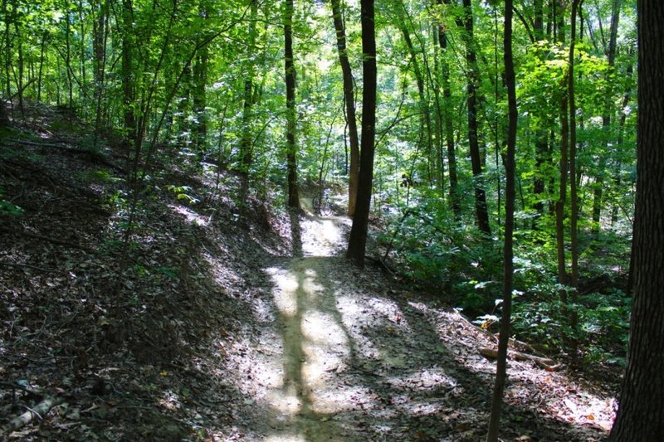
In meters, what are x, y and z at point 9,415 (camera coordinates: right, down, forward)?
(-2.28, 1.38, 3.04)

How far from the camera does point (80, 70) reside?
20000 millimetres

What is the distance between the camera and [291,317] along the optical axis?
300 inches

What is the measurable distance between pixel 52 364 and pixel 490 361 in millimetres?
5452

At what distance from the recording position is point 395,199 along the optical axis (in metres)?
18.3

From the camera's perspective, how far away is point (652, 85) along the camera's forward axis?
9.95ft

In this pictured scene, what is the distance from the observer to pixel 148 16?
17.7 feet

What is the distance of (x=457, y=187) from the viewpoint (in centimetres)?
1335

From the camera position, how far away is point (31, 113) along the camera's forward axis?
12148mm

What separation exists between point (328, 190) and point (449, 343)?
18275 mm

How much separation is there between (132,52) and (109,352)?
3.83 m

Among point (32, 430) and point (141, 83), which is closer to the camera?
point (32, 430)

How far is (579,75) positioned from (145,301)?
28.1 feet

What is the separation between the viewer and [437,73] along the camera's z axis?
15.7 meters

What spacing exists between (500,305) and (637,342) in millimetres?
6314

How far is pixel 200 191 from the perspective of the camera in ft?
39.7

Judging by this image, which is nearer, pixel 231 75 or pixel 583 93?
pixel 583 93

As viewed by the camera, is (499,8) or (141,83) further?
(499,8)

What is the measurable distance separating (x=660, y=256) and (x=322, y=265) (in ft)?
24.8

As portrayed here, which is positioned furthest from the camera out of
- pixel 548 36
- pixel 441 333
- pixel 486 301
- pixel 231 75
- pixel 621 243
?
pixel 621 243

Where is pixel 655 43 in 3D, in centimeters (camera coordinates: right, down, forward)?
(225, -124, 299)

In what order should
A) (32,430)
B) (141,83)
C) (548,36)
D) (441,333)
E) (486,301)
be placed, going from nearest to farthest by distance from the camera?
1. (32,430)
2. (141,83)
3. (441,333)
4. (486,301)
5. (548,36)

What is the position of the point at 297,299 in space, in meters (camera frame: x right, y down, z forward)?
(-0.67, 1.52, 8.30)
